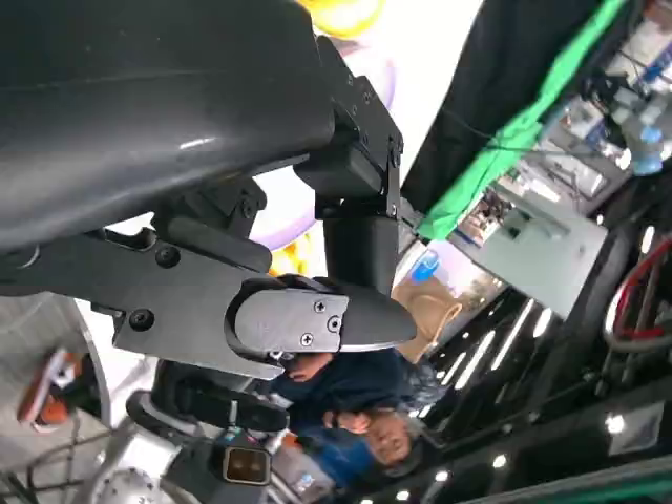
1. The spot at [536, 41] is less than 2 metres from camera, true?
yes
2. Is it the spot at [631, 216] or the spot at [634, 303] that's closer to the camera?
The spot at [634, 303].
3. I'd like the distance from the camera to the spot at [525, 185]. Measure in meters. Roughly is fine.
The spot at [525, 185] sits about 1.5 metres away.
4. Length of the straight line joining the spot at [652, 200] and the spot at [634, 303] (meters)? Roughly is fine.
1.6 metres
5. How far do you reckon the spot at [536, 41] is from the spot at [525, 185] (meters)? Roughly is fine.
Roughly 0.9 metres in a straight line.
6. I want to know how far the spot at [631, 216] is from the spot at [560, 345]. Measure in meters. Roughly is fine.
Somewhere around 2.0 metres.
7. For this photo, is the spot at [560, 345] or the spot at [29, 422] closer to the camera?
I'd say the spot at [29, 422].
